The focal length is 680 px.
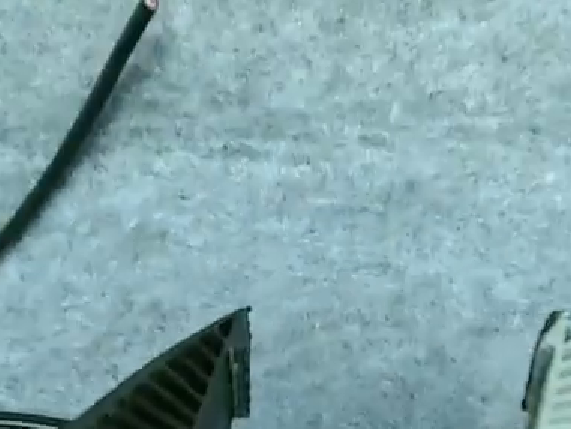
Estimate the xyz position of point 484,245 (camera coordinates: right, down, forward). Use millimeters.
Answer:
(50, 8, 169)

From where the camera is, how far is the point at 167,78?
0.527 ft

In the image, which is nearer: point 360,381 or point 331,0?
point 331,0

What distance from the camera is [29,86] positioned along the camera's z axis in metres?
0.163

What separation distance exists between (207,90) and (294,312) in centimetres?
6.1

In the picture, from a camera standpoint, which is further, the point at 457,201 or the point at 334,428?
the point at 334,428

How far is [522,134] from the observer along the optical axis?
161 millimetres

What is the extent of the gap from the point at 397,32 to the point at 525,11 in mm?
28

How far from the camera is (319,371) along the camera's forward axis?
18.2 centimetres

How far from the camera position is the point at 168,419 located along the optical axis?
0.099 metres

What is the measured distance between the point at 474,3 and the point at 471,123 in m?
0.027

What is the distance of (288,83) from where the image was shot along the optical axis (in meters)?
0.160

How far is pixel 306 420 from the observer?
0.611ft

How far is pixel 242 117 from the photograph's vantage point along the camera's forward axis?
6.41 inches

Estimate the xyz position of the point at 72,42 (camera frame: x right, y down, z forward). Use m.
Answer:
(-0.049, -0.040, 0.159)

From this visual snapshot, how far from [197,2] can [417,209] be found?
0.071 metres

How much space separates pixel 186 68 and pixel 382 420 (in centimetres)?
10.7

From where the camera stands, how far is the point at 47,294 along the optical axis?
0.586 ft

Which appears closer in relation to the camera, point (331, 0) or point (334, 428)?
point (331, 0)

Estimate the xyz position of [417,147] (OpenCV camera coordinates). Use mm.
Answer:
(32, -16, 163)
